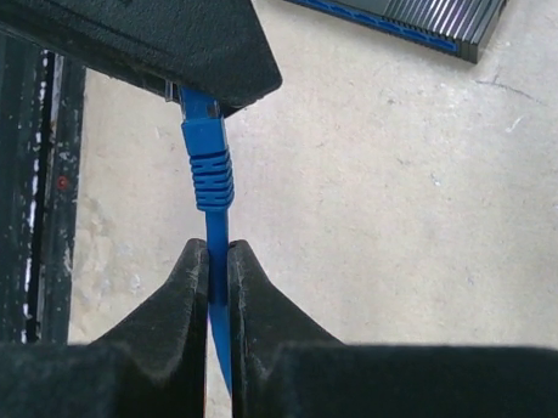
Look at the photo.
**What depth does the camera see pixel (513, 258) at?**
11.0 inches

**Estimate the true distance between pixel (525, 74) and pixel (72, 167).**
11.5 inches

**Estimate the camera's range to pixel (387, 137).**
11.9 inches

